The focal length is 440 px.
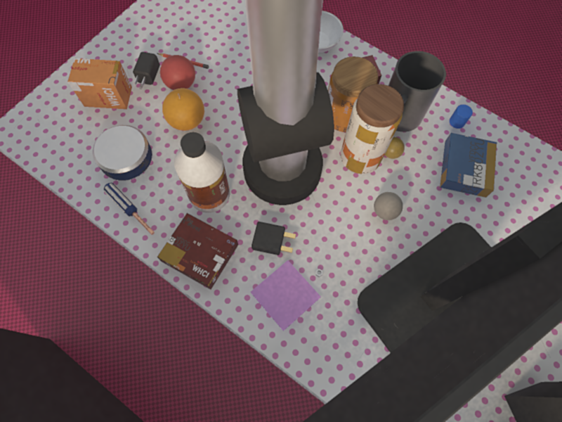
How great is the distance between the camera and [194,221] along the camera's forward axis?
645 millimetres

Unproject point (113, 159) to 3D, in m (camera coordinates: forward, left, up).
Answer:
(0.671, 0.255, 0.079)

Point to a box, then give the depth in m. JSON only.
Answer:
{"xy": [100, 83], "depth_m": 0.684}

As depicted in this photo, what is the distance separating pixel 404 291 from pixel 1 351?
869mm

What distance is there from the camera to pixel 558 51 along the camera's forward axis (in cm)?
177.4

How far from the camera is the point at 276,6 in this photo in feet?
1.246

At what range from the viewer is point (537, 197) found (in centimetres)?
69.6

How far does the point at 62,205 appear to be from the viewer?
149.5 cm

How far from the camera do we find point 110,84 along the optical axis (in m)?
0.684

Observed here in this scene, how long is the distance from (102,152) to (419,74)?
51.2 cm

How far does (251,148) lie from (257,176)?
0.379ft

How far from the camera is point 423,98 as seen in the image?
652 millimetres

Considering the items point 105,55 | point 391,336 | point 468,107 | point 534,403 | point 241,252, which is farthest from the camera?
point 105,55

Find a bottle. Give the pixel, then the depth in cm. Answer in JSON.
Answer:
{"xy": [202, 173], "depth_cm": 57.2}

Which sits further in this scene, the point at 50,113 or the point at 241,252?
the point at 50,113

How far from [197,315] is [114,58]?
0.832 metres

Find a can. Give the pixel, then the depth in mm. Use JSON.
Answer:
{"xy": [122, 152], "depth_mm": 675}

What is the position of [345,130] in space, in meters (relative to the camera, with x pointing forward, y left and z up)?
(0.723, -0.106, 0.132)

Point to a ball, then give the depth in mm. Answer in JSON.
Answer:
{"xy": [177, 72], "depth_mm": 712}

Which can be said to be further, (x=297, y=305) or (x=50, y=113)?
(x=50, y=113)

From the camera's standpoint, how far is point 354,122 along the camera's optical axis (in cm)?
60.1
